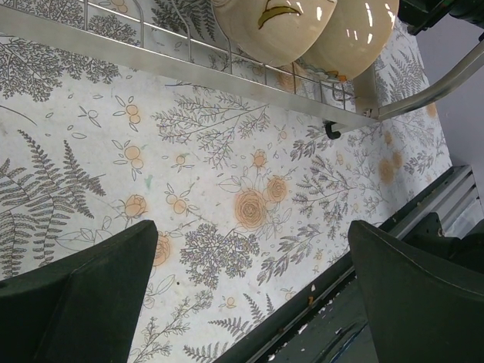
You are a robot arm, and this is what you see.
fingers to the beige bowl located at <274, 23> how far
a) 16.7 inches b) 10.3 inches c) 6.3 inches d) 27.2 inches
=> c
